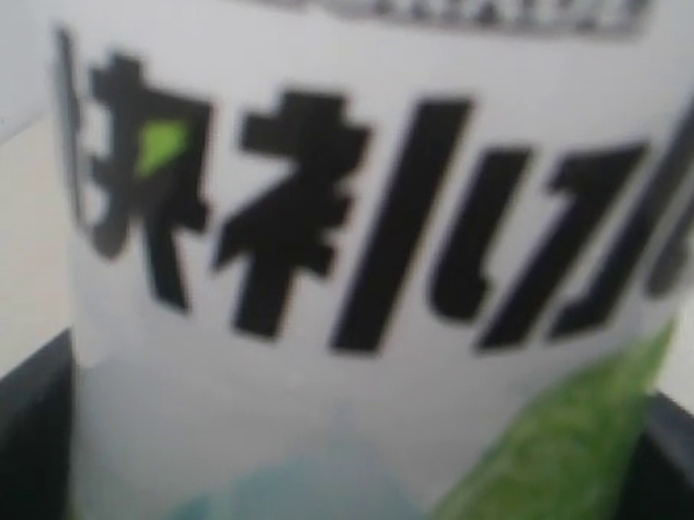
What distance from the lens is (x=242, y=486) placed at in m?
0.069

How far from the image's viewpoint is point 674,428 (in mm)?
85

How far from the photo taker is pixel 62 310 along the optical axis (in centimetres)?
21.6

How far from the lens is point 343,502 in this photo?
0.222ft

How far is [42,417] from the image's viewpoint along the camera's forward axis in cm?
8.3

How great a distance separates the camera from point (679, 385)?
153 mm

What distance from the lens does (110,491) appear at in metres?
0.079

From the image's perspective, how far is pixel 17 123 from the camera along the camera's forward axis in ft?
1.045

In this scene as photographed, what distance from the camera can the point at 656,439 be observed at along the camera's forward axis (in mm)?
83
